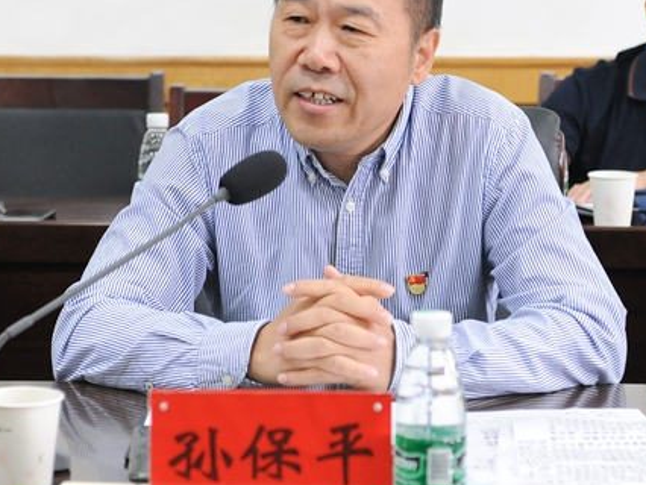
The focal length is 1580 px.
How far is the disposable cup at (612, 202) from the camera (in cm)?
242.0
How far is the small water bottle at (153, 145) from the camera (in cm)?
249.0
